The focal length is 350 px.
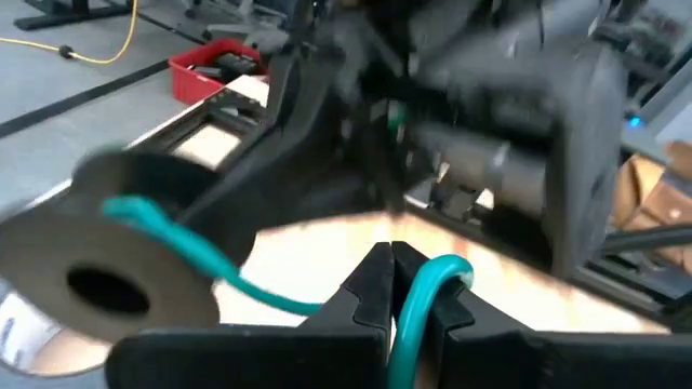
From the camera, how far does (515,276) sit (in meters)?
0.475

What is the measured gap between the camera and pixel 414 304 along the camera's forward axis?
6.9 cm

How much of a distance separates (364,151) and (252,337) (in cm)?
9.0

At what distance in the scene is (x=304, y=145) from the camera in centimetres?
11.7

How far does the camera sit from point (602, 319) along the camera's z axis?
1.544 feet

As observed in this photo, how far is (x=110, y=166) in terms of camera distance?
10.7 cm

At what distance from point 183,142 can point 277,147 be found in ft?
1.255

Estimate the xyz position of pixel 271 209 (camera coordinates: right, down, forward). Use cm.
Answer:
(-2.8, 0.4, 12.5)

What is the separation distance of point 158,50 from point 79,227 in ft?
8.700

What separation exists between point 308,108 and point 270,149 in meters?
0.019

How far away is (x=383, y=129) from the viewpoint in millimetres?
114

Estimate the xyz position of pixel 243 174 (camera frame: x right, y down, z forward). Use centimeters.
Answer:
(-3.6, -0.8, 11.8)

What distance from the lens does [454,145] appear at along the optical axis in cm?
10.8

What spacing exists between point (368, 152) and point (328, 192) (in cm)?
2.3

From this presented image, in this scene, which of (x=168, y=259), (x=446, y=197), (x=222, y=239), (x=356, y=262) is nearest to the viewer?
(x=168, y=259)

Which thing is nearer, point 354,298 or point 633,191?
point 354,298

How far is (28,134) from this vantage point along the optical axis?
141.8 centimetres

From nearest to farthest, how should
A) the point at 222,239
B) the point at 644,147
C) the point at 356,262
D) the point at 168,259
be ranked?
1. the point at 168,259
2. the point at 222,239
3. the point at 356,262
4. the point at 644,147

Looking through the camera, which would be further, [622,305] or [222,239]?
[622,305]

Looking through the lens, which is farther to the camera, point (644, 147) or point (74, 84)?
point (74, 84)

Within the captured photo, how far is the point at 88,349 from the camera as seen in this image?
251mm

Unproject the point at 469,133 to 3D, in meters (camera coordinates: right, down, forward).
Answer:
(0.037, -0.020, 0.106)

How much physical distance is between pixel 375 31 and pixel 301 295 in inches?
10.90
